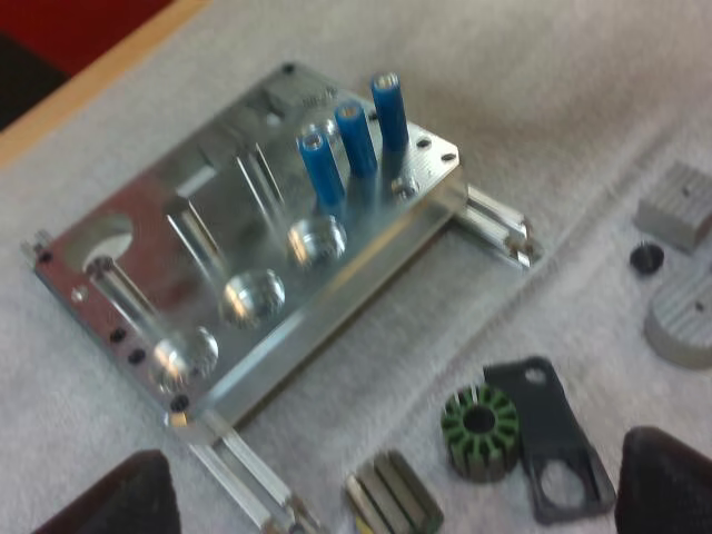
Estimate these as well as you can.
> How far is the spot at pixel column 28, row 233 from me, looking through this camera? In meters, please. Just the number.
0.561
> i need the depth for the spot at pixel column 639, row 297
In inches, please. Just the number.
16.5
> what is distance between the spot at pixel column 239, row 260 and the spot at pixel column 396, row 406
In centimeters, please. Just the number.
13.3
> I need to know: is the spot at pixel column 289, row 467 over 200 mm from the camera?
Yes
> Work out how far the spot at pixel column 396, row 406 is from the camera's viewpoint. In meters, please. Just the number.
0.409
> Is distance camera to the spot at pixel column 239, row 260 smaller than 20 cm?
No
